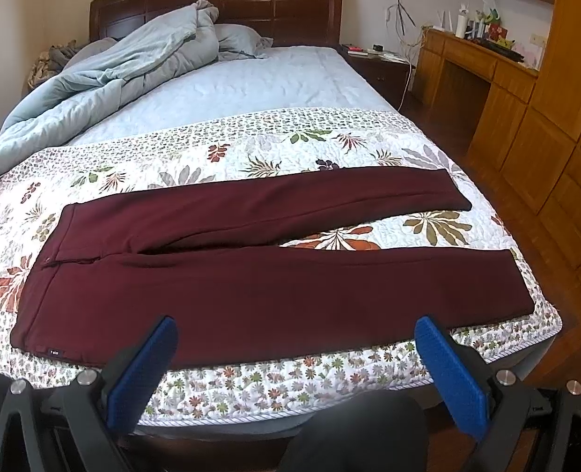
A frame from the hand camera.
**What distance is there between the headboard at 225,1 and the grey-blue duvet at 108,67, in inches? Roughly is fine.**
Around 37 inches

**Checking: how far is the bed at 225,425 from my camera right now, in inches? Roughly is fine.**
Around 11 inches

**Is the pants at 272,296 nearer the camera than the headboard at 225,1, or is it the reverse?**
The pants

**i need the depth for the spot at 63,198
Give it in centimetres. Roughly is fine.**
Around 53 centimetres

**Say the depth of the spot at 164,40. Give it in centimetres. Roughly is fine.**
Around 97 centimetres

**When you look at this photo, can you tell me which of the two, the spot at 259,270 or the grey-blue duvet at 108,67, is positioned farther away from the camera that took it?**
The grey-blue duvet at 108,67

